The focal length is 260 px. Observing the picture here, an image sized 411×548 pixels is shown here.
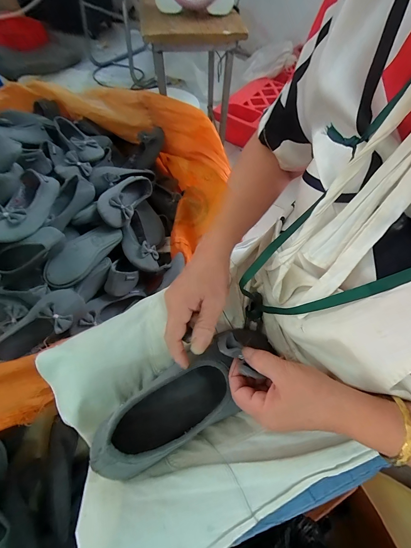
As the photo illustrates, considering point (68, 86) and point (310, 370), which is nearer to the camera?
point (310, 370)

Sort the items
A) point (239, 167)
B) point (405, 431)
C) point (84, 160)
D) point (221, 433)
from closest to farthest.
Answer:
point (405, 431) → point (221, 433) → point (239, 167) → point (84, 160)

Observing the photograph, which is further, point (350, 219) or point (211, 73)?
point (211, 73)

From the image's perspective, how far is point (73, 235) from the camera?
28.80 inches

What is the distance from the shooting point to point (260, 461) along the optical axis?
0.907ft

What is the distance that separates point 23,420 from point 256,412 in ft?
1.735

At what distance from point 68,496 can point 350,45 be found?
0.830 metres

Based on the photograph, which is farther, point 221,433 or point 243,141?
point 243,141

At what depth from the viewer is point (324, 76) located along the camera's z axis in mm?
193

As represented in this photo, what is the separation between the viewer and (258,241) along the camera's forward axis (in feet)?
1.382

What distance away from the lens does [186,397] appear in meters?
0.320

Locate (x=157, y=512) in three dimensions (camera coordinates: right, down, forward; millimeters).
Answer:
(-48, 237, 255)

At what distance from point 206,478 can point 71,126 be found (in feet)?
3.548

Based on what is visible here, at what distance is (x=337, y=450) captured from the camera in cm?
28.5

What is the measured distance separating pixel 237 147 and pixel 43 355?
1.261m

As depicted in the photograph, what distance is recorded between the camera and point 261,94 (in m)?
1.291

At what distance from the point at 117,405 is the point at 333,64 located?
0.419 m

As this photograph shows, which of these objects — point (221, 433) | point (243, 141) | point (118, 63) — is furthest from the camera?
point (118, 63)

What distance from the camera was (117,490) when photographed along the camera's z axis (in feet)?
0.901

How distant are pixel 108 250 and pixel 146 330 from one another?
47.1 centimetres

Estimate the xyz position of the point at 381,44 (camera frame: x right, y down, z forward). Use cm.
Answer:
(11.7, -15.2, 17.1)

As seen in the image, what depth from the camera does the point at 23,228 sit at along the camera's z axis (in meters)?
0.613

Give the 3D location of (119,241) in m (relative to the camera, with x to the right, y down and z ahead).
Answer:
(-0.256, -0.096, 0.767)
